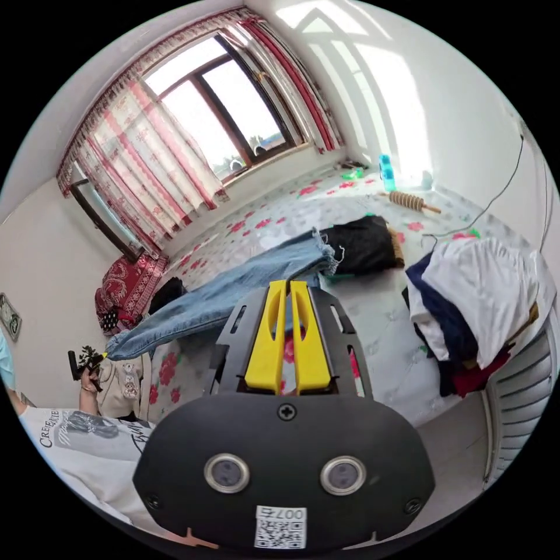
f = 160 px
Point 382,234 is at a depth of 22 in.
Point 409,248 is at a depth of 23 in.
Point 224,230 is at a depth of 74 in.
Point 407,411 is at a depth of 11 in.
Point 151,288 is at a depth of 74 in.
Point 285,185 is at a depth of 73 in.
